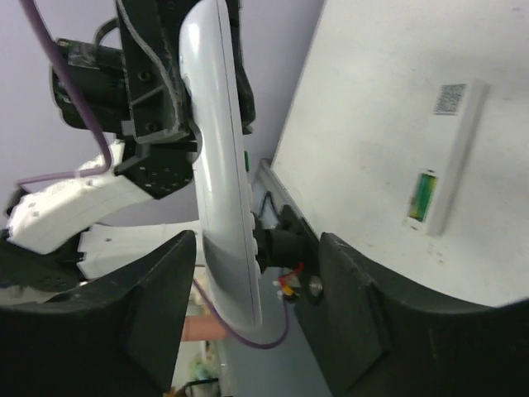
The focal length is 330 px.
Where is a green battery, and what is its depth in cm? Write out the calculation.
Position in the image: (421, 197)
Endpoints: (415, 219), (430, 174)
Span in pixels = √((430 − 415)² + (219 − 174)²) = 47 px
Physical span ≈ 4.6 cm
Depth = focal length × physical span / span in pixels = 330 × 4.6 / 47 = 32.3 cm
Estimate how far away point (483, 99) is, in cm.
28.9
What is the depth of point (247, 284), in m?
0.134
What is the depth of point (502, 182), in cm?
26.5
